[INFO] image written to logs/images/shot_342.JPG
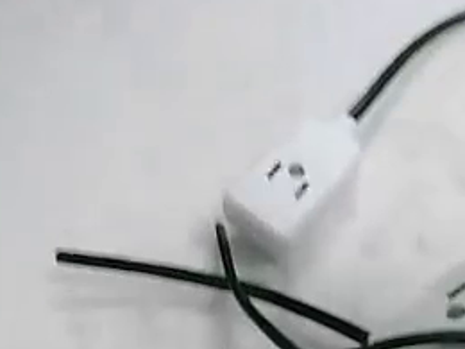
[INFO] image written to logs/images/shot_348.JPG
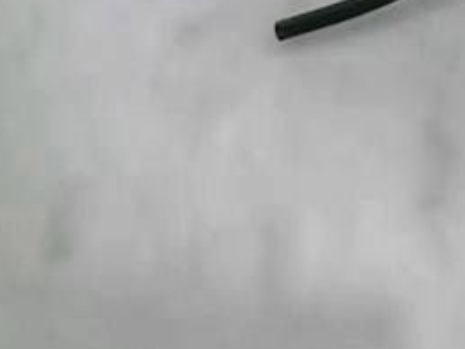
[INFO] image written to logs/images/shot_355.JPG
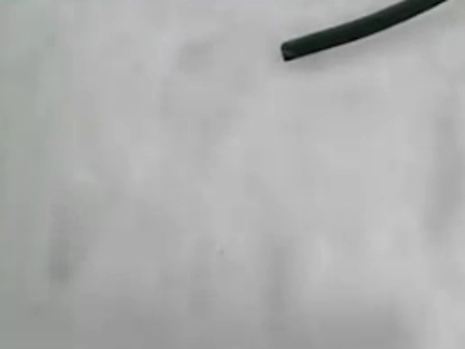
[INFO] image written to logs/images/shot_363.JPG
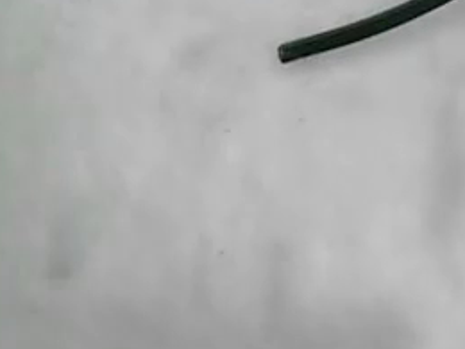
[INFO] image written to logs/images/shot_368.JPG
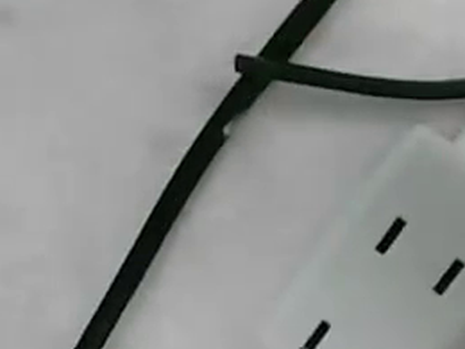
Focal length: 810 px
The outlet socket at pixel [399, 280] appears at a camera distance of 6.2 inches.
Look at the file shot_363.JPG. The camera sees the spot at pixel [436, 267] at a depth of 6.0 inches.
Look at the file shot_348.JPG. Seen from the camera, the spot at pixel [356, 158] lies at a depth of 6.3 inches.
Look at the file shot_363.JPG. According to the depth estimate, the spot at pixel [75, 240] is 6.7 inches from the camera.
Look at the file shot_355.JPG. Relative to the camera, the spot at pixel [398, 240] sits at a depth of 6.1 inches.
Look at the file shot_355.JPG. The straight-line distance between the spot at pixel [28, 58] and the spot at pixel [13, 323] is 2.2 inches.
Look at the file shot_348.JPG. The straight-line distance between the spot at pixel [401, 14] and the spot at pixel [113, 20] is 2.3 inches.
